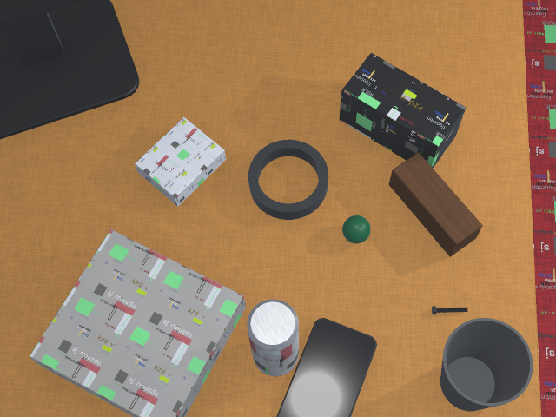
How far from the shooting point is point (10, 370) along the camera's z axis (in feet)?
3.280

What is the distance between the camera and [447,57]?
115.3 centimetres

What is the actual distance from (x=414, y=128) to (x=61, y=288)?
46.3cm

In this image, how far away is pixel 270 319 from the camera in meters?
0.879

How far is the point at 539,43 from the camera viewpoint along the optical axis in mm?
2242

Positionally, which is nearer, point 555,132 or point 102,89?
point 102,89

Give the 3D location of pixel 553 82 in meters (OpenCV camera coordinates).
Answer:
(0.700, -0.321, 2.196)

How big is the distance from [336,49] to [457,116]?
0.705 ft

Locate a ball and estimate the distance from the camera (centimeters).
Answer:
(356, 229), 102.4 centimeters

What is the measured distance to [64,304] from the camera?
980 mm

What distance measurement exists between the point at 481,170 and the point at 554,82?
1225 millimetres

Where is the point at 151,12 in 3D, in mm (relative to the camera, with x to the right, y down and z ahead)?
(-174, -269, 1191)

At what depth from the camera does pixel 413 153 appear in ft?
3.501

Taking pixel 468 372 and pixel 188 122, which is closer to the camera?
pixel 468 372

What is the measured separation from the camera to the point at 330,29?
1.174 m

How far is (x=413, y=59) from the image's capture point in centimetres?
115.3

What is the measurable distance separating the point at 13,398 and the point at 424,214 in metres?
0.522

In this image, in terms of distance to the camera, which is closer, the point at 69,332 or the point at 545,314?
the point at 69,332

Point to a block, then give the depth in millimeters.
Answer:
(434,204), 1021 millimeters
